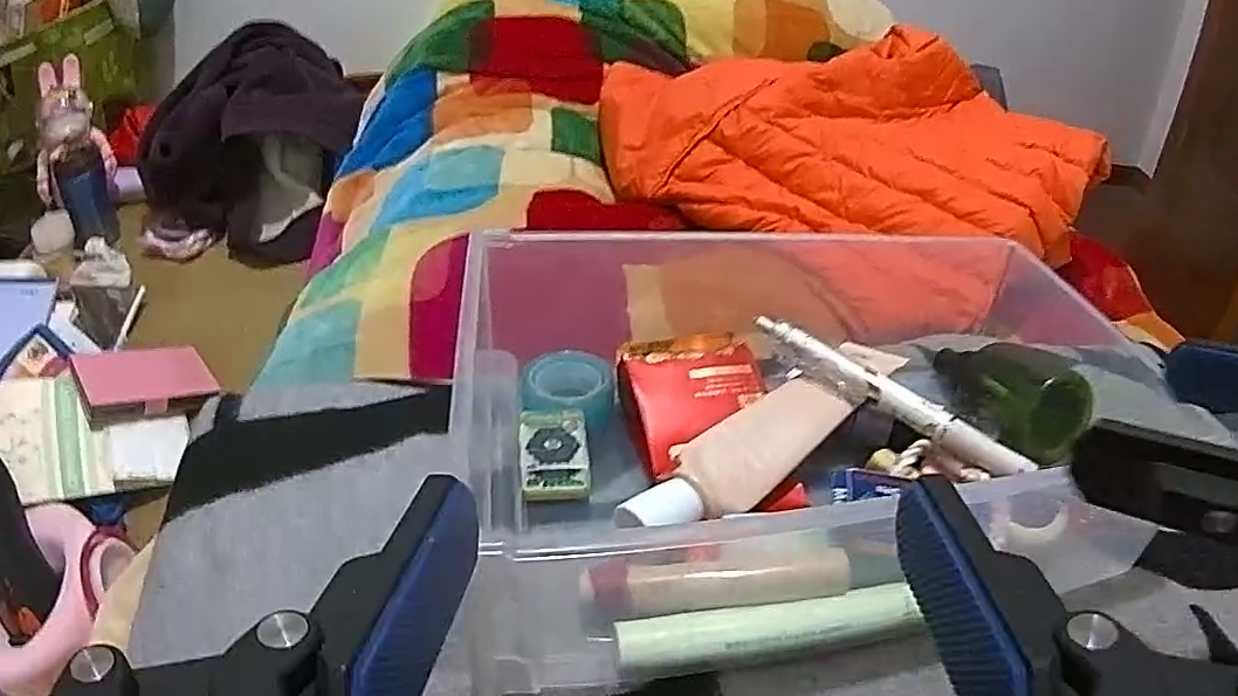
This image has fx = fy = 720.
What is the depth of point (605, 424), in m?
0.282
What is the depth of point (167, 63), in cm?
143.2
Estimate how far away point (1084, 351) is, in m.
0.279
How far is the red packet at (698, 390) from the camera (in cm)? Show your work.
True span: about 5.9 cm
Edge pixels: (626, 418), (759, 368)
Apparent span = sqrt((759 - 626)^2 + (418 - 368)^2) = 142 px
Depth = focal length * true span / apparent span = 720 * 5.9 / 142 = 29.9 cm
